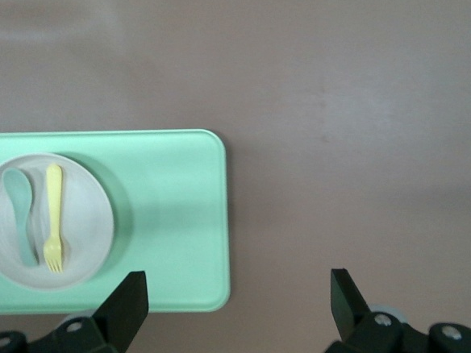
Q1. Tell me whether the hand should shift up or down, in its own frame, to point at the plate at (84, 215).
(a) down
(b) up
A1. a

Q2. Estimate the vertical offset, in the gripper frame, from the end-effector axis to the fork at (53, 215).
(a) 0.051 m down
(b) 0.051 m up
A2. a

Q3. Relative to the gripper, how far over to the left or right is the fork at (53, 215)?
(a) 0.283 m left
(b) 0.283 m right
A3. a

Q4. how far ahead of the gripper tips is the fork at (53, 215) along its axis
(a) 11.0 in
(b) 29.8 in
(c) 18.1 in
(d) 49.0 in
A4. a

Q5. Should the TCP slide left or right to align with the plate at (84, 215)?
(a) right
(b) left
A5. b

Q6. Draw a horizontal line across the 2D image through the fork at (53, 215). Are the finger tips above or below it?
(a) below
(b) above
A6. a

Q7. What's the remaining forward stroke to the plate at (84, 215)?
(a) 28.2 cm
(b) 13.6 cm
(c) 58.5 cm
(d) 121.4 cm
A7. a

